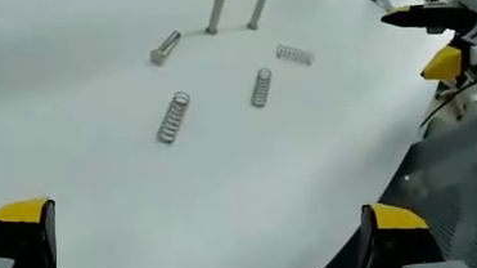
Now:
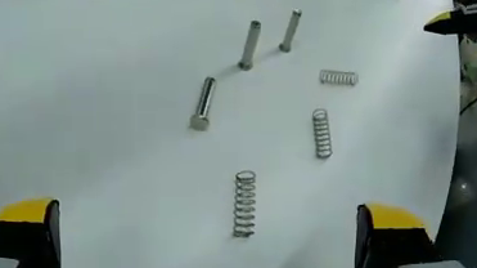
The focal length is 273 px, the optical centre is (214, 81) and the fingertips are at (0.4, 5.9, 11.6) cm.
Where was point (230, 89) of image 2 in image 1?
[192, 45]
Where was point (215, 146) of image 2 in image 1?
[163, 77]
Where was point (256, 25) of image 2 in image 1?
out of view
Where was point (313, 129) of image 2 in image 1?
[255, 84]
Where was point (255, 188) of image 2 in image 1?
[184, 111]
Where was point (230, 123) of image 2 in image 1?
[184, 66]
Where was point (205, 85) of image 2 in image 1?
[171, 36]
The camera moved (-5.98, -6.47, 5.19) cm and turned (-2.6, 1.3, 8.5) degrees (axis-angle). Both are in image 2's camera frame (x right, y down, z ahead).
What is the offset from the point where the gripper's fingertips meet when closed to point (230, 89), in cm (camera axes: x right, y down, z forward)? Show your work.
Same point in image 1: (192, 45)
Lens distortion: small
Corrected for the turn = (192, 45) rotated by (2.6, -1.3, -8.5) degrees = (180, 36)
Shift in y = 36 - 89 = -53 px
Pixels from centre = 36 - 81 = -45 px
Depth = (focal length * move down - pixels from centre * move ahead) / shift = (273 * (-6.47) - (-45) * 5.19) / (-53) = (-1766.31 - (-233.55)) / (-53) = -1532.76 / (-53) = 28.9 cm
Right of the camera = (x - centre x) * depth / focal length = (230 - 214) * 28.9 / 273 = 1.7 cm
Down from the camera = (y - centre y) * depth / focal length = (89 - 81) * 28.9 / 273 = 0.8 cm
From the fingertips = (right, down, depth) - fingertips = (1.7, 0.8, 28.9) - (0.4, 5.9, 11.6) = (1.3, -5.1, 17.3) cm
Between the fingers? no
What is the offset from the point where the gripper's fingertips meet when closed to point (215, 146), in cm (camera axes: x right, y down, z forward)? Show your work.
Same point in image 1: (163, 77)
Lens distortion: small
Corrected for the turn = (163, 77) rotated by (2.6, -1.3, -8.5) degrees = (156, 73)
Shift in y = 73 - 146 = -73 px
Pixels from centre = 73 - 81 = -8 px
Depth = (focal length * move down - pixels from centre * move ahead) / shift = (273 * (-6.47) - (-8) * 5.19) / (-73) = (-1766.31 - (-41.52)) / (-73) = -1724.79 / (-73) = 23.6 cm
Right of the camera = (x - centre x) * depth / focal length = (215 - 214) * 23.6 / 273 = 0.1 cm
Down from the camera = (y - centre y) * depth / focal length = (146 - 81) * 23.6 / 273 = 5.6 cm
From the fingertips = (right, down, depth) - fingertips = (0.1, 5.6, 23.6) - (0.4, 5.9, 11.6) = (-0.3, -0.3, 12.0) cm
Between the fingers? no
